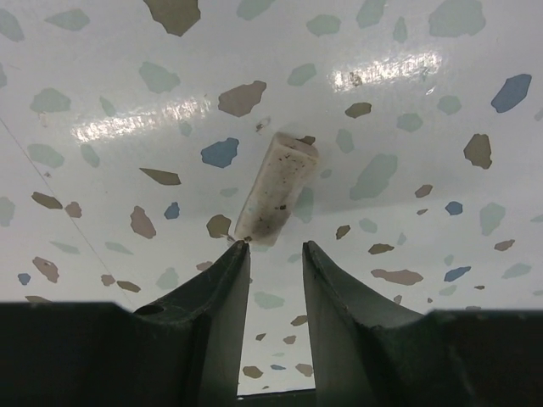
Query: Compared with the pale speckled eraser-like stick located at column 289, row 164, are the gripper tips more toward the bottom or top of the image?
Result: bottom
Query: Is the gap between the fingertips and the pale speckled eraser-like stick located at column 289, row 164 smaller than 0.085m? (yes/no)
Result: yes
